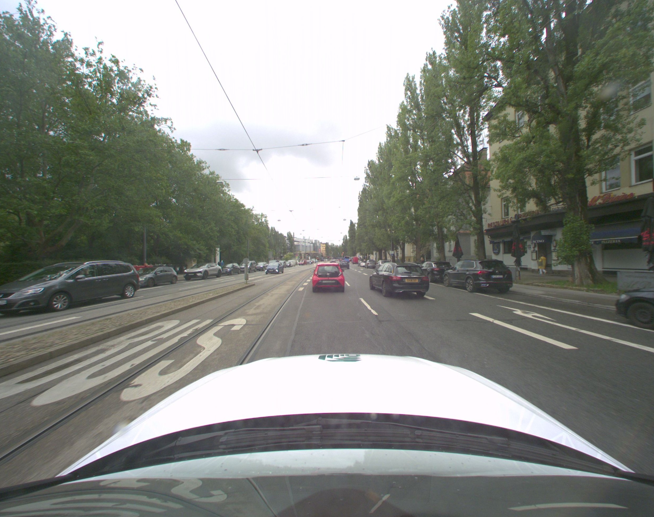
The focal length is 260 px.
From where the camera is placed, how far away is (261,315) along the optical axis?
24.2 ft

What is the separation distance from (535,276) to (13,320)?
88.0ft

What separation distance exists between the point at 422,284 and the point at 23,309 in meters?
13.3

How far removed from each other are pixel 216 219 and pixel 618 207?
168ft

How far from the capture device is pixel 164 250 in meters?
42.3

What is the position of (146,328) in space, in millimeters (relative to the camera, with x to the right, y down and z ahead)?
(-4189, 1604, 6128)

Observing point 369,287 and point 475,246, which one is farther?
point 475,246

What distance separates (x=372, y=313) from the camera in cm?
743

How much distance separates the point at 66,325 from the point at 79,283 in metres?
4.01

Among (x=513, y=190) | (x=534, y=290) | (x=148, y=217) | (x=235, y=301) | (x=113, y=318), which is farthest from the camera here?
(x=148, y=217)

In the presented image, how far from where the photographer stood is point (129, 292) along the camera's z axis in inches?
476

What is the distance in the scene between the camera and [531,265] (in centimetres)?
2367

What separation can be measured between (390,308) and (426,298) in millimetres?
2998

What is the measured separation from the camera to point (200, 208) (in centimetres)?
5201

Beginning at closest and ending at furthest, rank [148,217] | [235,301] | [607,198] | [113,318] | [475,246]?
[113,318]
[235,301]
[607,198]
[475,246]
[148,217]

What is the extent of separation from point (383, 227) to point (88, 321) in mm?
52867

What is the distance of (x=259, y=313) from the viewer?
7530 millimetres

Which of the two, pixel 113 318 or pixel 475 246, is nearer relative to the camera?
pixel 113 318

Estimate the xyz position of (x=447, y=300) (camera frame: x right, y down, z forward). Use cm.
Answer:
(468, 162, 978)

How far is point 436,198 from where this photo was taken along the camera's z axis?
73.8 ft

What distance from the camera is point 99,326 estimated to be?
589 centimetres

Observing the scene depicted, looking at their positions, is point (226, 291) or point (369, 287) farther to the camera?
point (369, 287)

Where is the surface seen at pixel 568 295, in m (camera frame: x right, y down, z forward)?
(9.96, 1.51, 10.22)
